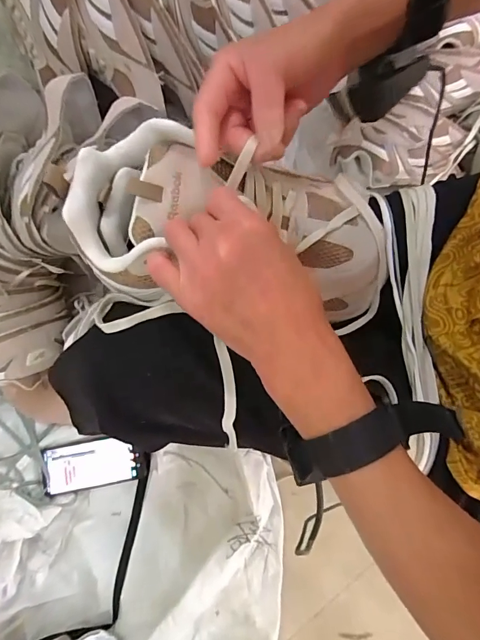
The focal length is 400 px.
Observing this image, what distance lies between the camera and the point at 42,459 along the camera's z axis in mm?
650

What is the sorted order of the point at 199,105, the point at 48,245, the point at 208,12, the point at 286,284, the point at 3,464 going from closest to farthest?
the point at 286,284, the point at 199,105, the point at 208,12, the point at 48,245, the point at 3,464

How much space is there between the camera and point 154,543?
0.629 meters

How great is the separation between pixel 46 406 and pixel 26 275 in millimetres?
231

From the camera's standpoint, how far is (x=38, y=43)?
1.574 feet

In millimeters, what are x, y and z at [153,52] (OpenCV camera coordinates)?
(-106, -326, 482)

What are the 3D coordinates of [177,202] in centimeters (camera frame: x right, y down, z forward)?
(-4.5, -8.3, 28.1)

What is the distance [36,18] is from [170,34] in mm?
154

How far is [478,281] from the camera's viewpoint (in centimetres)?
32.5

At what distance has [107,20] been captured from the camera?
1.486ft

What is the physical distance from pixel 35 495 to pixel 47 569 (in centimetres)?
11.8

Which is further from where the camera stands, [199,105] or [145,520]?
[145,520]

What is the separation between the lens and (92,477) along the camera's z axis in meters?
0.648

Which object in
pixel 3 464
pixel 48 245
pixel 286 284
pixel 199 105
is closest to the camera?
pixel 286 284

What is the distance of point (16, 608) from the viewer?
0.597 m

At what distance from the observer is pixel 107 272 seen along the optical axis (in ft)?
0.969

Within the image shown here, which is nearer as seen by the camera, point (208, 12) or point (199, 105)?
point (199, 105)

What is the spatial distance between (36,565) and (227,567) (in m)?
0.309

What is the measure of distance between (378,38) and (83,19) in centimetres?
36.0

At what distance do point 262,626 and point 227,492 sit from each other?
7.95 inches

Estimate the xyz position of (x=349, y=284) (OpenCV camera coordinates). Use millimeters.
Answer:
(93, -30, 335)

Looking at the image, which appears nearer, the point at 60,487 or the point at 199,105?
the point at 199,105

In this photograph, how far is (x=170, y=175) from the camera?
0.280 meters
